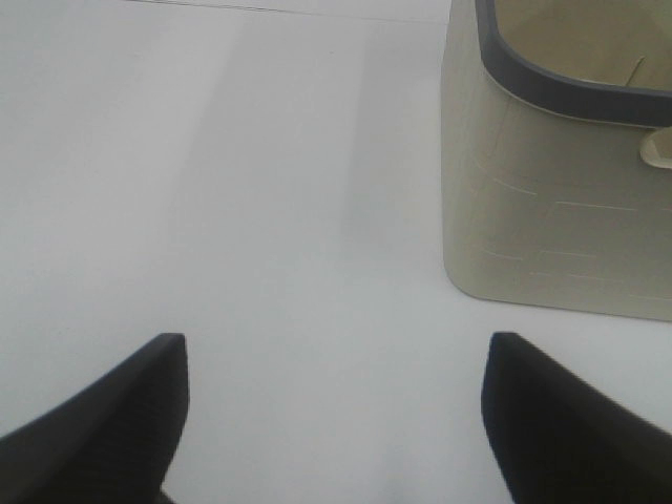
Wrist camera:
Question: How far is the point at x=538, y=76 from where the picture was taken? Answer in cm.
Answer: 25.6 cm

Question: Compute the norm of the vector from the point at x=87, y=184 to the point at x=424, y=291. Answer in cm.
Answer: 30.5 cm

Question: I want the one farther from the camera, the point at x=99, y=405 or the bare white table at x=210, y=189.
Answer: the bare white table at x=210, y=189

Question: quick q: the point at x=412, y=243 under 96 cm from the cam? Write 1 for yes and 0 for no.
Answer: 1

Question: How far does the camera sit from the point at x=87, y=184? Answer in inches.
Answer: 18.2 in

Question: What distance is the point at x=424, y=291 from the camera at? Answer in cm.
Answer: 40.8 cm

